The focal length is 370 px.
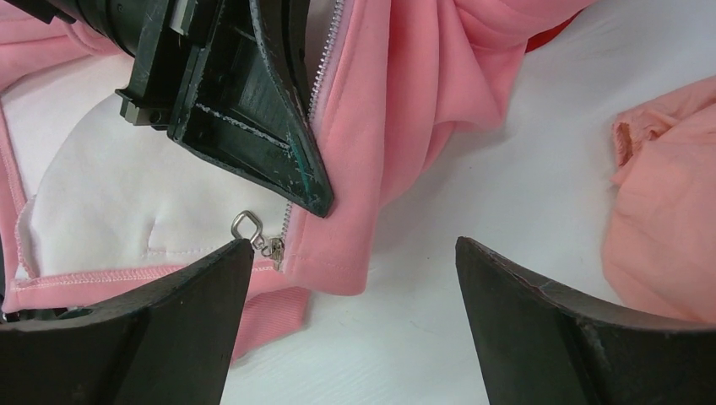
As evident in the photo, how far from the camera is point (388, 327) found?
0.276 meters

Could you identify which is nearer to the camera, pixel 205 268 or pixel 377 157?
pixel 205 268

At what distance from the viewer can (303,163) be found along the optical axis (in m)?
0.175

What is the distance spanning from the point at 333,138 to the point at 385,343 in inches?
6.81

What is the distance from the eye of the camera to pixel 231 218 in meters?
0.221

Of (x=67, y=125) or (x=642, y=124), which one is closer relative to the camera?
(x=642, y=124)

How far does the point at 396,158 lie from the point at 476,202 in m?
0.089

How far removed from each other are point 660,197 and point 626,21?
5.40 inches

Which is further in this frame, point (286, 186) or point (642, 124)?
point (642, 124)

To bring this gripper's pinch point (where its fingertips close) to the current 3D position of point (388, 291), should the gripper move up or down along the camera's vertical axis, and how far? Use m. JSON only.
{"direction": "down", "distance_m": 0.050}

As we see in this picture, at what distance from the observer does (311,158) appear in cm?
17.3

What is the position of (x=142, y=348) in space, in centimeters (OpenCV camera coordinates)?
(-4.4, 2.9, 7.4)

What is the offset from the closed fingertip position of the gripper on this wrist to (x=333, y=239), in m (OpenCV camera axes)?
(-0.010, 0.001, 0.037)

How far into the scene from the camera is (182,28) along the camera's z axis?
15.1 cm

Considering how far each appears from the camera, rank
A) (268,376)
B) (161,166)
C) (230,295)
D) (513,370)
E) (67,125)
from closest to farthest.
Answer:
(513,370) < (230,295) < (161,166) < (268,376) < (67,125)

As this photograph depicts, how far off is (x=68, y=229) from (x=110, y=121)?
7.4 centimetres

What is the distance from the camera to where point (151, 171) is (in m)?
0.232

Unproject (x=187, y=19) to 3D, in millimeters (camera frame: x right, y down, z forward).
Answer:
(-69, -76, 149)

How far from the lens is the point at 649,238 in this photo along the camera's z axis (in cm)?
22.7

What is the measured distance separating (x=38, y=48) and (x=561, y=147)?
1.377 feet

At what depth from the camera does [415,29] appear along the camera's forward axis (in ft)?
0.651

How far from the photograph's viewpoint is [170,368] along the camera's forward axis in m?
0.085

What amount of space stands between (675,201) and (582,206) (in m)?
0.053

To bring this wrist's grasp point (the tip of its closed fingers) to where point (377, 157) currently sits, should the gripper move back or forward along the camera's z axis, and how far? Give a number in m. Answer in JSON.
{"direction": "forward", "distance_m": 0.035}

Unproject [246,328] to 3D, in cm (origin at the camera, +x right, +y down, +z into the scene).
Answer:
(-8.2, 9.3, 27.2)

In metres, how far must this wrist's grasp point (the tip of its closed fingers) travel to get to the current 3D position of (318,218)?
0.040

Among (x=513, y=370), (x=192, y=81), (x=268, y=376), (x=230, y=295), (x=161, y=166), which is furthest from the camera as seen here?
(x=268, y=376)
